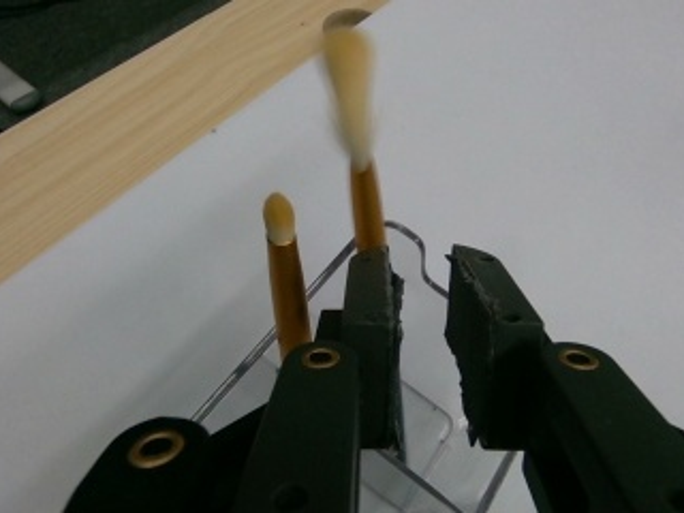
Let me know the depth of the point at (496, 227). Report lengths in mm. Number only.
241
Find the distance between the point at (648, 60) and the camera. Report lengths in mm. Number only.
314
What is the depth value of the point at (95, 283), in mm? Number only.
218
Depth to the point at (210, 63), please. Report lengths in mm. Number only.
315
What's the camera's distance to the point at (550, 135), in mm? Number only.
274
